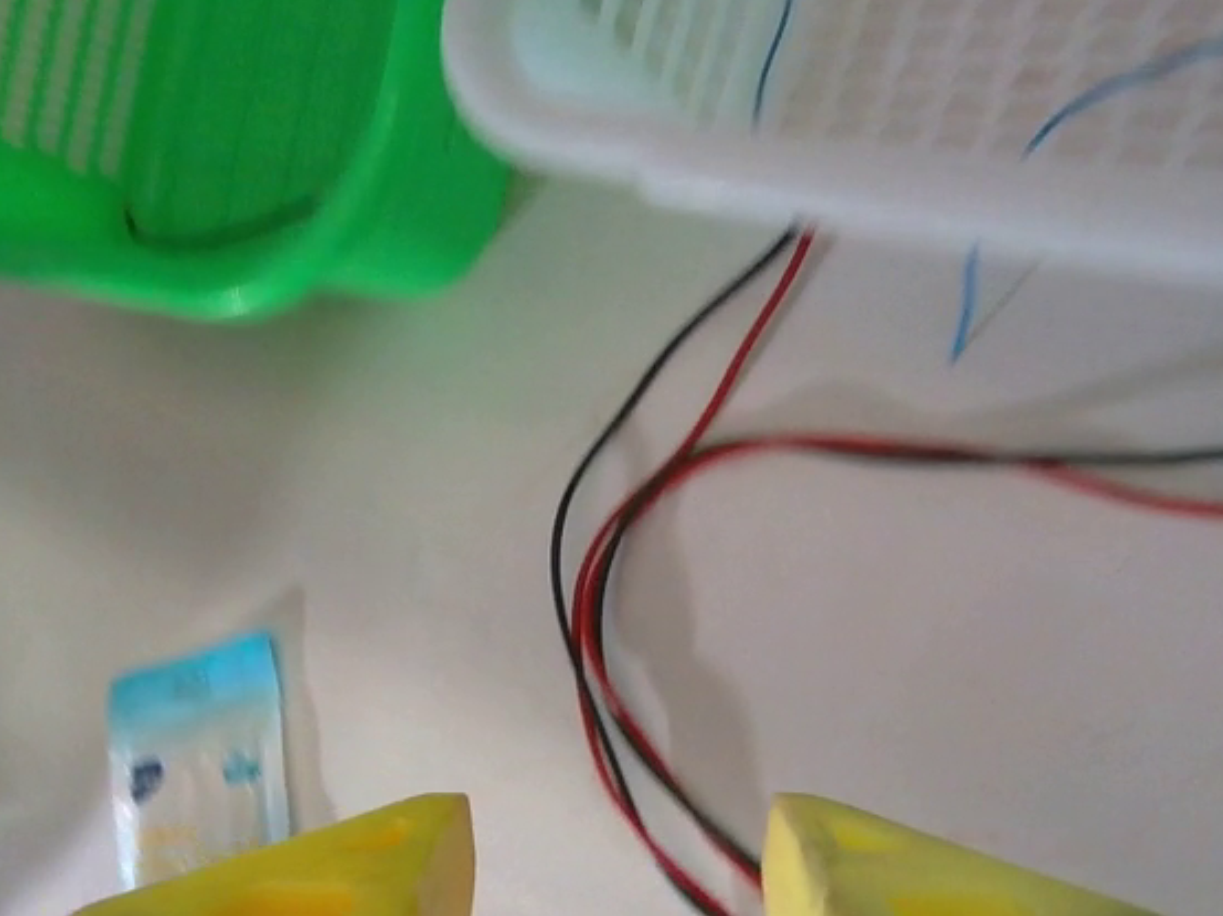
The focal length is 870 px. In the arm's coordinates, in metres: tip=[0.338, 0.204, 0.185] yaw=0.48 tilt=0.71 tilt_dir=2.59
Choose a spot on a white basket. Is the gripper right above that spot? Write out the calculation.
White basket: pixel (899, 120)
Spot straight below the gripper: (857, 715)
Offset right in the picture: about 0.019 m
Offset up in the picture: about 0.171 m
Picture right, in the arm's axes = (cos(yaw), sin(yaw)) = (cos(0.48), sin(0.48)) = (0.887, 0.462)
Picture up, in the arm's axes = (-sin(yaw), cos(yaw)) = (-0.462, 0.887)
Move = offset right * picture right + offset up * picture up = 0.019 * (0.887, 0.462) + 0.171 * (-0.462, 0.887) = (-0.062, 0.160) m
New position = tip + move = (0.338, 0.204) + (-0.062, 0.160) = (0.276, 0.364) m
Distance to move = sqrt((-0.062)^2 + 0.160^2) = 0.172 m
Lined up (within 0.02 m)? 0.172 >= 0.02, so no
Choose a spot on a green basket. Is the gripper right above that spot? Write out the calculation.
Green basket: pixel (210, 157)
Spot straight below the gripper: (857, 715)
Offset right in the picture: about -0.266 m
Offset up in the picture: about 0.230 m
Picture right, in the arm's axes = (cos(yaw), sin(yaw)) = (cos(0.48), sin(0.48)) = (0.887, 0.462)
Picture up, in the arm's axes = (-sin(yaw), cos(yaw)) = (-0.462, 0.887)
Move = offset right * picture right + offset up * picture up = -0.266 * (0.887, 0.462) + 0.230 * (-0.462, 0.887) = (-0.342, 0.081) m
New position = tip + move = (0.338, 0.204) + (-0.342, 0.081) = (-0.004, 0.285) m
Distance to move = sqrt((-0.342)^2 + 0.081^2) = 0.351 m
Lined up (within 0.02 m)? 0.351 >= 0.02, so no
